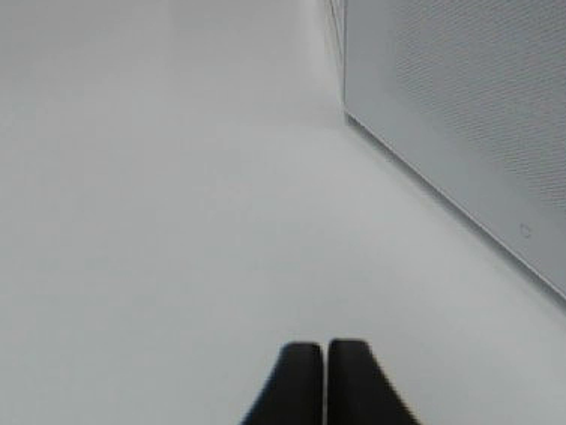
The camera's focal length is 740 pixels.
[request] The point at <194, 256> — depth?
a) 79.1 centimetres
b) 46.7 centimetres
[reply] b
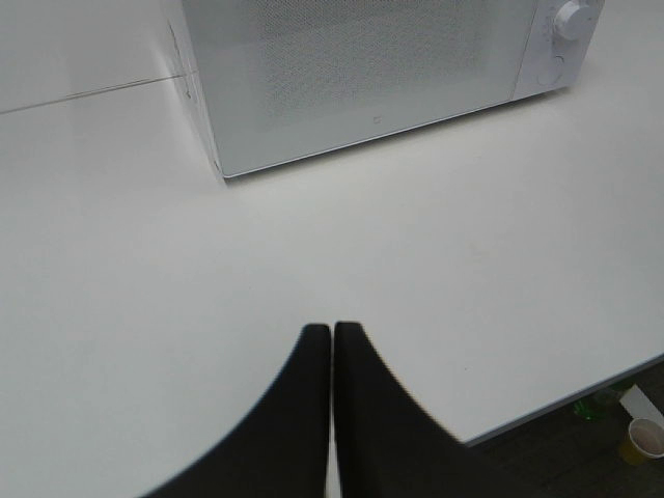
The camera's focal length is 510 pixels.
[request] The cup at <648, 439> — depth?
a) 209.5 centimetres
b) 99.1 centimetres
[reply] b
